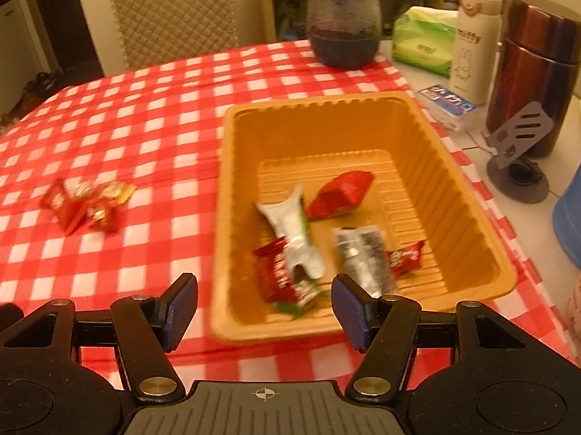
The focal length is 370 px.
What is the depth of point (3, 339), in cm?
6.1
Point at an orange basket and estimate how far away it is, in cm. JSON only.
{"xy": [277, 145], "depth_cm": 41.7}
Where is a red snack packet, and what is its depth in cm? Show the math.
Location: (345, 192)
Endpoints: (332, 180), (348, 212)
Size in the image = √((348 - 332)² + (212 - 180)²) = 36 px
Physical size ≈ 3.4 cm
Distance from the camera = focal length · physical size / size in the image = 370 · 3.4 / 36 = 34.9 cm
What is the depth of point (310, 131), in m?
0.409
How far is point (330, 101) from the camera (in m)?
0.393
